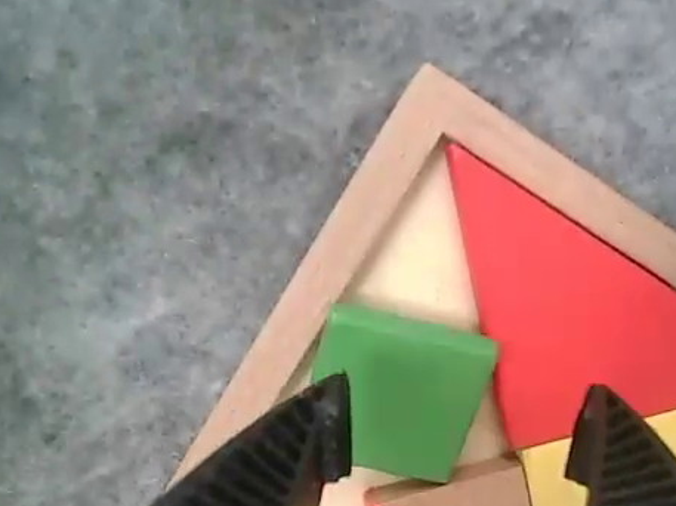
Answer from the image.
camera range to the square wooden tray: 0.138 m.
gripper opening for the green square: 0.036 m.
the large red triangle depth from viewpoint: 0.144 m.
